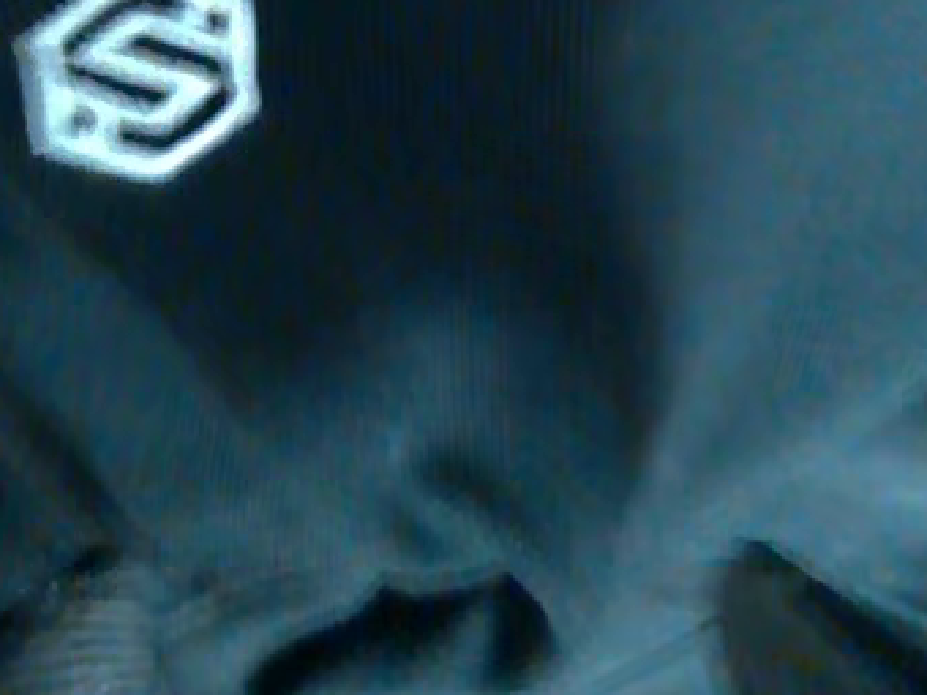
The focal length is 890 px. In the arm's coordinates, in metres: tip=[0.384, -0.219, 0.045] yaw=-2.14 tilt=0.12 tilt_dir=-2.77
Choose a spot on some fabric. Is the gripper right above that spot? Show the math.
Fabric: at (734, 219)
Going straight down, the gripper lands at: (389, 316)
Offset right in the image ≈ 0.052 m
Offset up in the image ≈ 0.017 m
Image right, in the arm's axes = (cos(yaw), sin(yaw)) = (cos(-2.14), sin(-2.14)) = (-0.539, -0.842)
Image up, in the arm's axes = (-sin(yaw), cos(yaw)) = (0.842, -0.539)
Move = offset right × image right + offset up × image up = 0.052 × (-0.539, -0.842) + 0.017 × (0.842, -0.539) = (-0.014, -0.053) m
Target = tip + move = (0.384, -0.219) + (-0.014, -0.053) = (0.370, -0.272) m
Distance to move = √((-0.014)² + (-0.053)²) = 0.055 m
Lined up (within 0.02 m)? 0.055 ≥ 0.02, so no
